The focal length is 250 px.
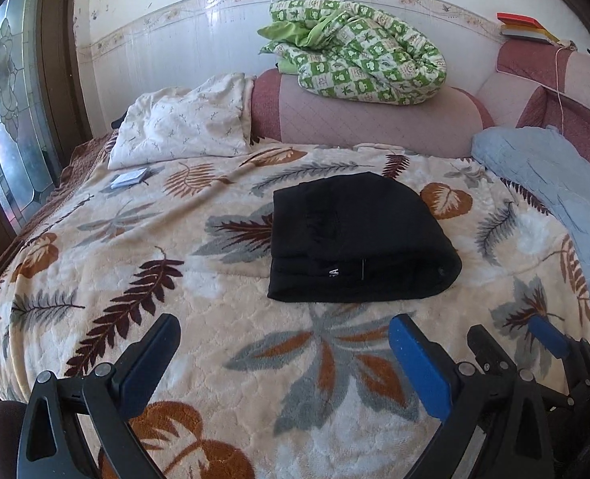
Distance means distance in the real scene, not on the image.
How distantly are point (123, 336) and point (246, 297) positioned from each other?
13.1cm

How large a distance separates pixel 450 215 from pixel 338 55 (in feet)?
1.595

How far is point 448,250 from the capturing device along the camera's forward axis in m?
0.203

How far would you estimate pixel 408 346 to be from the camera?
0.090 meters

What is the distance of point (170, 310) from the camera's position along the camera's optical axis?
0.212 metres

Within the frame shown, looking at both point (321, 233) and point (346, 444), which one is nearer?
point (346, 444)

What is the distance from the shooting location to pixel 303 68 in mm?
502

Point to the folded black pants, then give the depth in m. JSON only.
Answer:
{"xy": [356, 237], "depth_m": 0.230}

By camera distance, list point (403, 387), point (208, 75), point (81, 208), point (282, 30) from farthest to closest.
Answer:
point (208, 75)
point (282, 30)
point (81, 208)
point (403, 387)

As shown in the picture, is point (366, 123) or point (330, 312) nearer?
point (330, 312)

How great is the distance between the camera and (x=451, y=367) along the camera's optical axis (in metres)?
0.065

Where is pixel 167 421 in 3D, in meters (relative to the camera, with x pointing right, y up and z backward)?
(-0.095, -0.138, -0.130)

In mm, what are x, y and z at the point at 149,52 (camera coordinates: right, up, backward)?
(-596, 789, -675)

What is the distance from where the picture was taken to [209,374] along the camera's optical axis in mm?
167

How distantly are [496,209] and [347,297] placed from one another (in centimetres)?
38.5

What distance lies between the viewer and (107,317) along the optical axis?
0.191 metres

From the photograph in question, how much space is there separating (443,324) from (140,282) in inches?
12.59

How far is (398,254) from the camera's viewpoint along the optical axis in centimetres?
20.5
